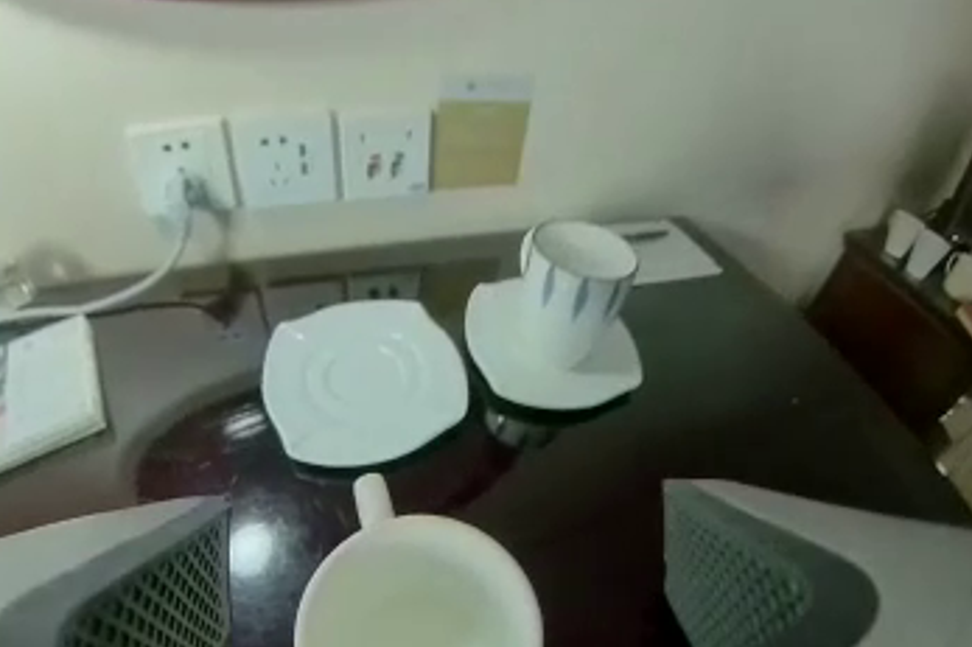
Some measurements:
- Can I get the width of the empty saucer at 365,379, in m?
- I'd estimate 0.145 m.
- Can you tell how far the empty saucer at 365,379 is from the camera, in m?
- 0.297 m from the camera.
